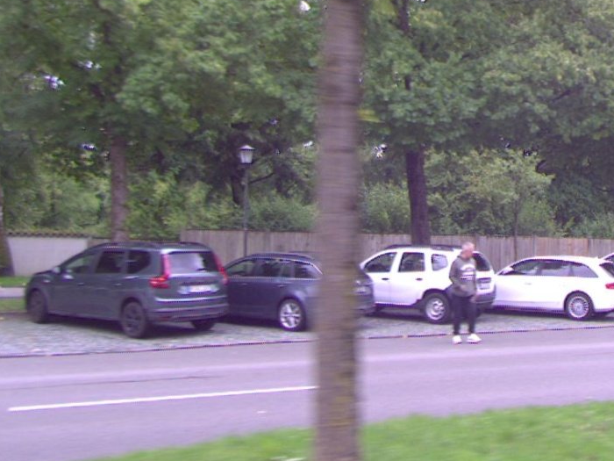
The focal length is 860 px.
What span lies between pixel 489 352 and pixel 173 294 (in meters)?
6.52

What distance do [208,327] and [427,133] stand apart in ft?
20.1

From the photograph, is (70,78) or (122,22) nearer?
(122,22)

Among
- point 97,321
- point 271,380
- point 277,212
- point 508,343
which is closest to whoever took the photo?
point 271,380

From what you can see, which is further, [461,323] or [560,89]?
[560,89]

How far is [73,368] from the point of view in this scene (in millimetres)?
11384

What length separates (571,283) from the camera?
19.7 m

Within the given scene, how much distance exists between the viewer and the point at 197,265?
16.6m

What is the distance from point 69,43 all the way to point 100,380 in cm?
1075

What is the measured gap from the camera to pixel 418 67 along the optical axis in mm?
19279

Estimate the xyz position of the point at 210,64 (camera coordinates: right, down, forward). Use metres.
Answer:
(-1.74, -3.03, 17.12)

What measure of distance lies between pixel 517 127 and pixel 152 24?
30.0 ft

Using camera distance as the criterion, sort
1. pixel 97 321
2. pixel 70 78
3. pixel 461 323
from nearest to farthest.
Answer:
1. pixel 461 323
2. pixel 97 321
3. pixel 70 78

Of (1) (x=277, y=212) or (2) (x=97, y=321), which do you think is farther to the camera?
(1) (x=277, y=212)

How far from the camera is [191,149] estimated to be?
33.9 meters

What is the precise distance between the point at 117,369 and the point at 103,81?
11399mm

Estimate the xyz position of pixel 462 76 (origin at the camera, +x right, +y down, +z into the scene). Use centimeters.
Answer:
(356, -338, 1951)

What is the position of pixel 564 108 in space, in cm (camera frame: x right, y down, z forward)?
(602, -277, 1957)

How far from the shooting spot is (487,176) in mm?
35145

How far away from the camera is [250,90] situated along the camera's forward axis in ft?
69.0

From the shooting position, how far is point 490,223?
3792cm

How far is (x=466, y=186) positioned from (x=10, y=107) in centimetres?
2147

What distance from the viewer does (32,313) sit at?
18295 millimetres
